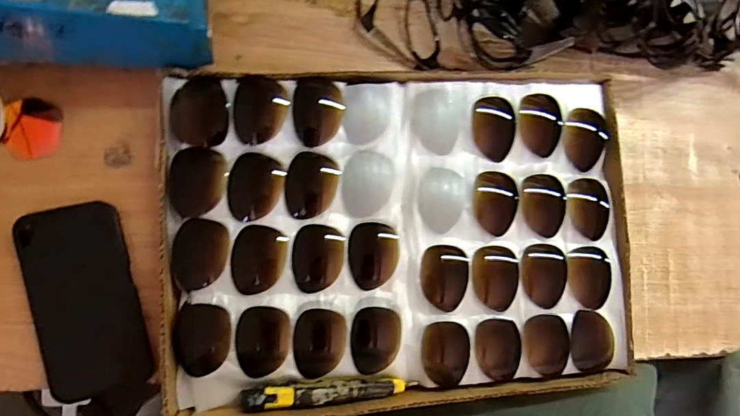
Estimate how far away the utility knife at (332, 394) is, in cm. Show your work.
Edge pixels: (239, 399), (407, 387)
Real span parallel to the image plane ≈ 14.6 cm
Span in the image = √((407 − 239)² + (399 − 387)²) = 168 px
Focal length ≈ 450 px
Depth = focal length × real span / span in the image = 450 × 14.6 / 168 = 39.1 cm
